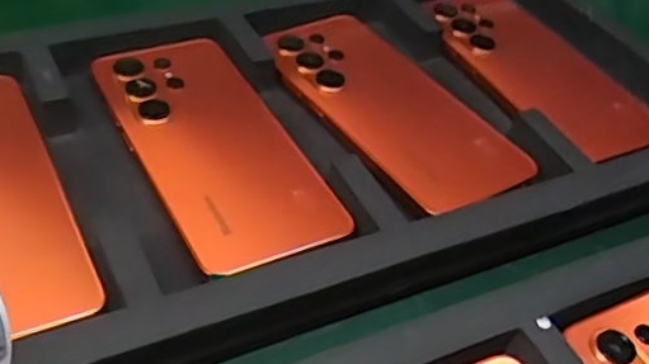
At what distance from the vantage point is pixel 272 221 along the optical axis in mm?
330

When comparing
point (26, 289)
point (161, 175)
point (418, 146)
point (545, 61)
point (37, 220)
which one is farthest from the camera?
point (545, 61)

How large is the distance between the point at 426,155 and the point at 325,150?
5.3 cm

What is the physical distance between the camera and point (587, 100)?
44.1 centimetres

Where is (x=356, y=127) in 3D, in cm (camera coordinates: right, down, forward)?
(1.7, -2.9, 38.9)

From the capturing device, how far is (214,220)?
0.325m

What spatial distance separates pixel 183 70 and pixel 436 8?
0.179 m

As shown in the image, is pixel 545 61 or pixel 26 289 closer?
pixel 26 289

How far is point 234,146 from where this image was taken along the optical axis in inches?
14.52

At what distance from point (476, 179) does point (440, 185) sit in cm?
2.0

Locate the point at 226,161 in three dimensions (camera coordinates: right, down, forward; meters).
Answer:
(-0.049, -0.010, 0.360)

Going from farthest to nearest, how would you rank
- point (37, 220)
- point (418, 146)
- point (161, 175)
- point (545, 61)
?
point (545, 61)
point (418, 146)
point (161, 175)
point (37, 220)

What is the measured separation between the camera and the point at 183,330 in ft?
0.892

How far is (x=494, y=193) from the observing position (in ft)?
1.175

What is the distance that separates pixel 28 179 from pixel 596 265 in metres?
0.269

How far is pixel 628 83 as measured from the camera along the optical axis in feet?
1.530

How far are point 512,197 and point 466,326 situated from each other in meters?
0.085

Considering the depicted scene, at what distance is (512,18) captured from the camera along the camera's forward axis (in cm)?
48.8

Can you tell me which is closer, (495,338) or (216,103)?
(495,338)

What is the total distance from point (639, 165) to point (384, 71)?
5.86 inches

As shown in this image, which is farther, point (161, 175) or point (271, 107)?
point (271, 107)

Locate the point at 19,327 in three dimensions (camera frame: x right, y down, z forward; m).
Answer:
(-0.117, 0.056, 0.266)

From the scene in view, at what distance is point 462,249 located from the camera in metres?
0.326
